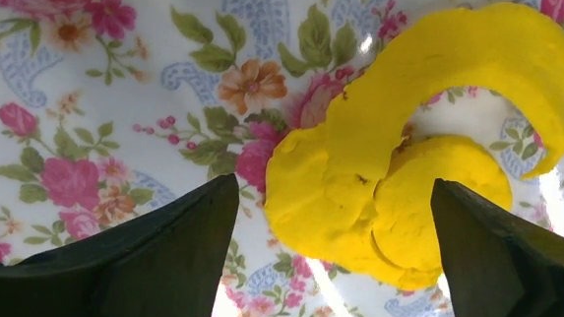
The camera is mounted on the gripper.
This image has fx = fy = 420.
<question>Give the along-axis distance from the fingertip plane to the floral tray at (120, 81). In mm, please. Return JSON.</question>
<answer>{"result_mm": 34}</answer>
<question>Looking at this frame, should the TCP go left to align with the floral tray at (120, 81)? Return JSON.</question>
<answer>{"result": true}</answer>
